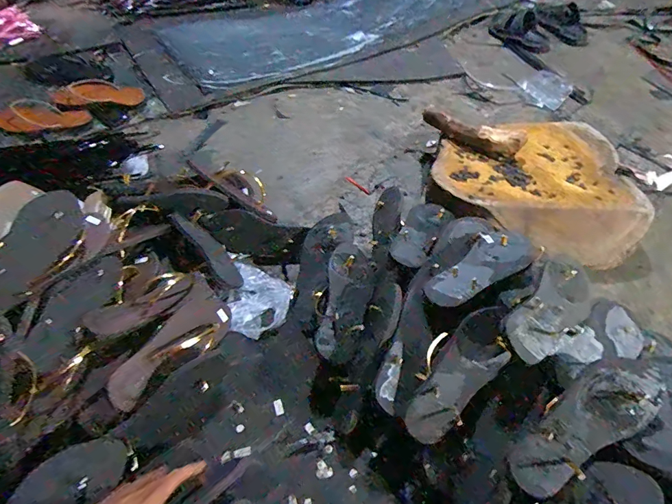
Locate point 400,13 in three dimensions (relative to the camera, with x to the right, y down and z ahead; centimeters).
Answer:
(26.4, -98.1, 160.0)

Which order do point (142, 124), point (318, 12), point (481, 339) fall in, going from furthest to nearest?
1. point (318, 12)
2. point (142, 124)
3. point (481, 339)

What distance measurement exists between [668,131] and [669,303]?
0.64m

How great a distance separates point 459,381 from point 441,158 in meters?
0.59

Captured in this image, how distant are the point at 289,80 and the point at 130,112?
1.601 feet

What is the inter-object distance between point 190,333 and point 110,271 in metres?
0.21

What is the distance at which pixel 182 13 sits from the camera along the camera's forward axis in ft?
5.31

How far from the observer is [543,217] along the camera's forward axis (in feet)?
2.60

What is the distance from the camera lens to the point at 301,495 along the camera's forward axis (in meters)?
0.59

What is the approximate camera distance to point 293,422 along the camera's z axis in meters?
0.65

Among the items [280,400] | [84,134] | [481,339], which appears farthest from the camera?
[84,134]

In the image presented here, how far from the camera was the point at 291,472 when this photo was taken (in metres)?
0.61

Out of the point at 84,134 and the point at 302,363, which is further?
the point at 84,134

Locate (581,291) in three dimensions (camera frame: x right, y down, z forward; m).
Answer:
(0.384, 0.062, 0.614)

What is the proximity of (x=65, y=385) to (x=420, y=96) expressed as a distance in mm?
1167

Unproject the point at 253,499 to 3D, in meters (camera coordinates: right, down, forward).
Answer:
(-0.119, 0.356, 0.586)

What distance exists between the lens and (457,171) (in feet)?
3.11

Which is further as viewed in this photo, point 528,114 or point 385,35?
point 385,35

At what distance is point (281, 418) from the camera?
65.2cm

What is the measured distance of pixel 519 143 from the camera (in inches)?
37.88

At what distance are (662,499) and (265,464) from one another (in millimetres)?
518

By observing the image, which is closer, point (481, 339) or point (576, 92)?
point (481, 339)

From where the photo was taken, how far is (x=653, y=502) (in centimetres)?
48.0
